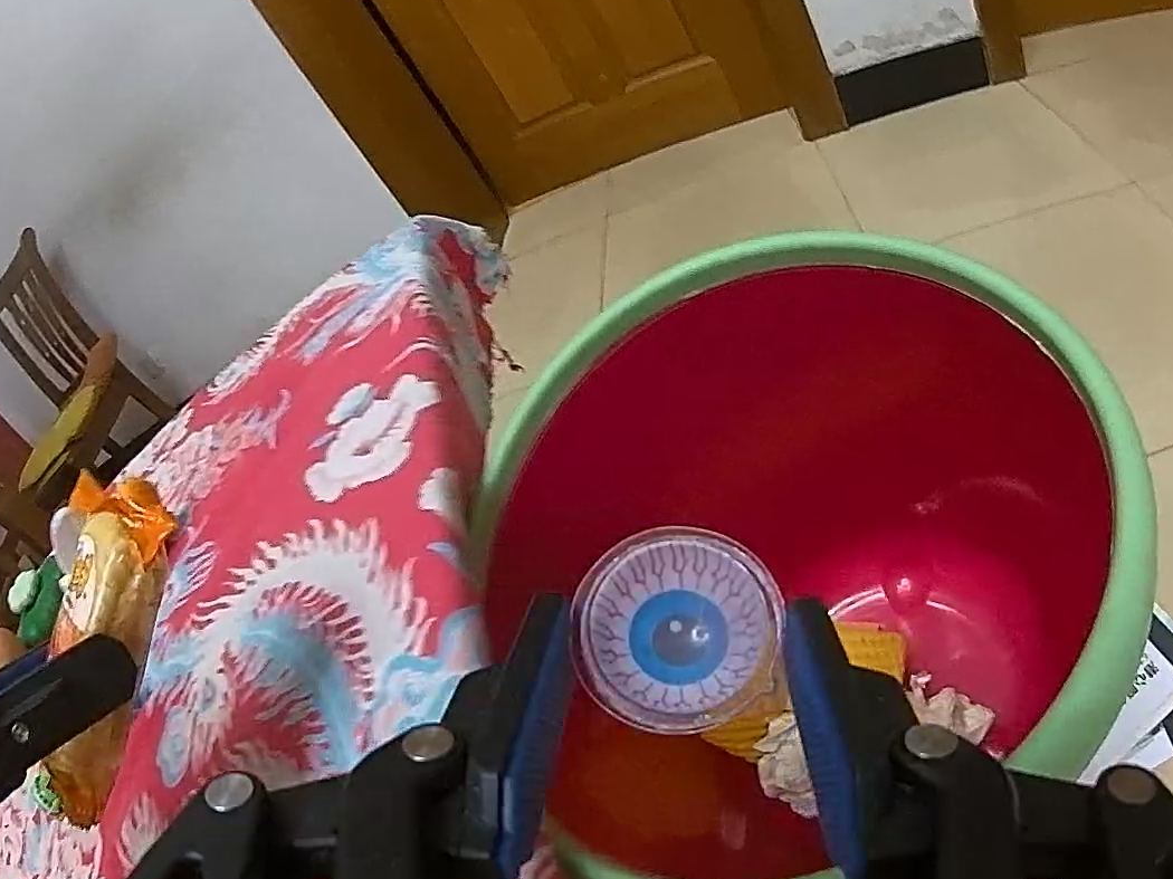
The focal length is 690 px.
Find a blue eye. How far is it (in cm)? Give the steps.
Pixel: (678, 613)
Endpoints: (679, 531), (679, 731)
Size in pixels = 731 - 531 = 200 px
Actual size ~ 3.7 cm
Depth = focal length * actual size / size in pixels = 690 * 3.7 / 200 = 12.8 cm
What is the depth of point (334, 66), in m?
1.190
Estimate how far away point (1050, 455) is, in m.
0.228
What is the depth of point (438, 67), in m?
1.441
